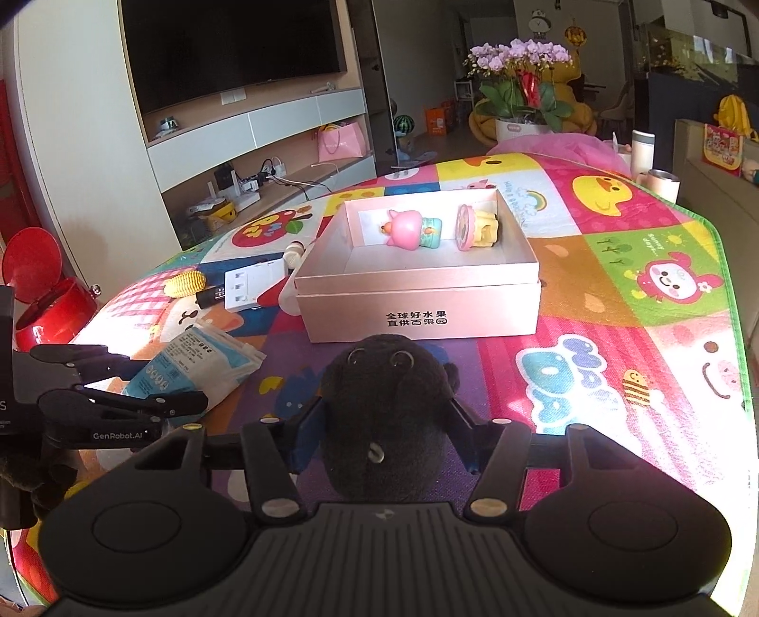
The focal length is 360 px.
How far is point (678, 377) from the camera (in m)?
0.250
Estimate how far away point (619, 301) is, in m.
0.347
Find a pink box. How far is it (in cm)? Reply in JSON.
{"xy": [356, 285], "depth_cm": 28.0}
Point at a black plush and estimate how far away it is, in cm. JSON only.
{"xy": [385, 399], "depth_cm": 12.0}
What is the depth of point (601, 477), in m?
0.058
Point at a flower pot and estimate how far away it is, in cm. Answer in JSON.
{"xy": [507, 129], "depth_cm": 112.7}
